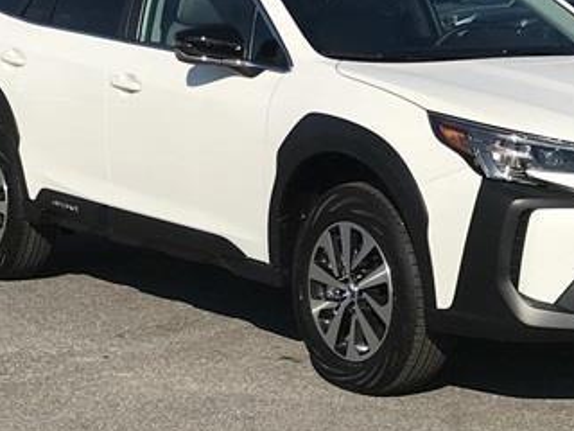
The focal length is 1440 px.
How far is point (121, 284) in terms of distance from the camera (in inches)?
292

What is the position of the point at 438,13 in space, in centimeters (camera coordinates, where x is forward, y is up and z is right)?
(619, 88, 66)

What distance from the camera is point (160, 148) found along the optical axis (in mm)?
6251

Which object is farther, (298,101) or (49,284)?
(49,284)

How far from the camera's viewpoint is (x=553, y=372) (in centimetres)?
566

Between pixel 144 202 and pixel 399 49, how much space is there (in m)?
1.38

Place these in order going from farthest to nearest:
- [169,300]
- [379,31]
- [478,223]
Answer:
1. [169,300]
2. [379,31]
3. [478,223]

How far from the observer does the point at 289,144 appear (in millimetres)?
5561

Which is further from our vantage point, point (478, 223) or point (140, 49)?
point (140, 49)

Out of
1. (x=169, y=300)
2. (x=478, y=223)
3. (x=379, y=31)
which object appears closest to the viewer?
(x=478, y=223)

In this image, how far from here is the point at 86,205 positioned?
6768mm

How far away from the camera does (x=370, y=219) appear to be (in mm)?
5225

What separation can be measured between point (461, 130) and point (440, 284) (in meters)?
0.54

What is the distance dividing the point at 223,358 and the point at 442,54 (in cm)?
154

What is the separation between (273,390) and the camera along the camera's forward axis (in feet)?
18.1

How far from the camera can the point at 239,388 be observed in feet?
18.2

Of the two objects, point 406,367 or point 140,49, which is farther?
point 140,49

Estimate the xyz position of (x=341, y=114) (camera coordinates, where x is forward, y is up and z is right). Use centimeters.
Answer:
(535, 38, 20)

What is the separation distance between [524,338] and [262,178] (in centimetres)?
138

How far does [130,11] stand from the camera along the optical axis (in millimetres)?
6627

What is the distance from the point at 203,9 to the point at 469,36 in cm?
118

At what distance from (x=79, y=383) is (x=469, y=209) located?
1.80 metres

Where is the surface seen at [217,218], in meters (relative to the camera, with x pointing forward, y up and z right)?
(6.00, -0.01, -0.29)
